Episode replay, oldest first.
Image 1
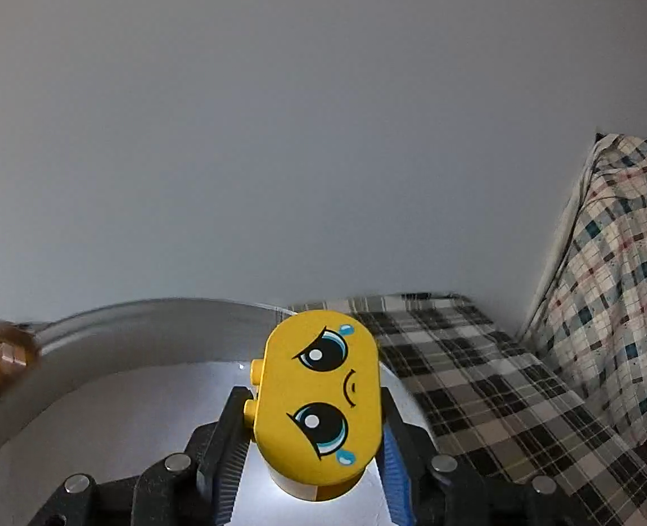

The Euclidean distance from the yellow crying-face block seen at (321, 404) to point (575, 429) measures 26 centimetres.
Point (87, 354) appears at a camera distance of 21 centimetres.
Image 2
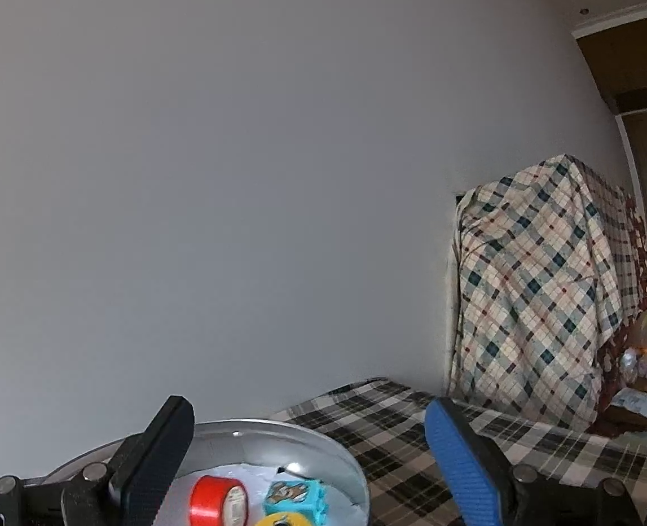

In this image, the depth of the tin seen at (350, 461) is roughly 20 centimetres.
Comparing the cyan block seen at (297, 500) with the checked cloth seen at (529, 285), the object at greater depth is the checked cloth.
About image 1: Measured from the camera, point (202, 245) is 33 centimetres away.
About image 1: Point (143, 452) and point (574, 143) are 64 centimetres apart.
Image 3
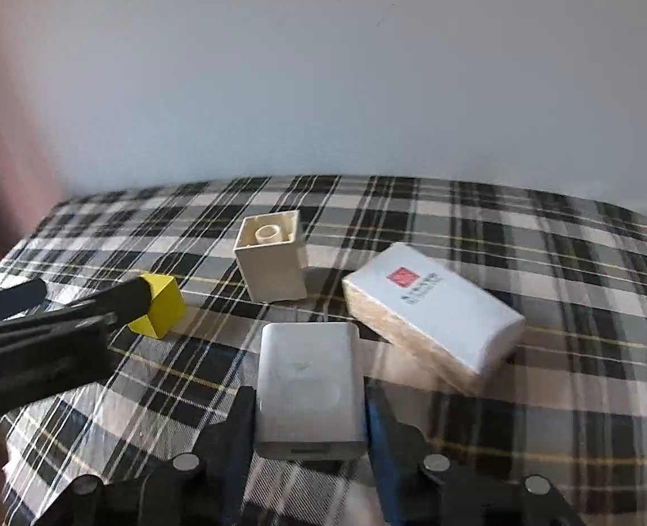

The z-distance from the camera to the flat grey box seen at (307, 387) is 11 centimetres.
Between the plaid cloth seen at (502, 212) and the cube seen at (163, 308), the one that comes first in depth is the cube.
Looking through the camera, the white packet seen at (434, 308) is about 14 centimetres away.
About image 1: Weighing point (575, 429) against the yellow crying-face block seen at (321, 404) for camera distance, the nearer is the yellow crying-face block seen at (321, 404).
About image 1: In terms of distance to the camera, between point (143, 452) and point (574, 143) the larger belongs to point (574, 143).
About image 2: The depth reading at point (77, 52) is 32 centimetres.
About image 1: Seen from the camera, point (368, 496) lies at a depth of 16 centimetres.
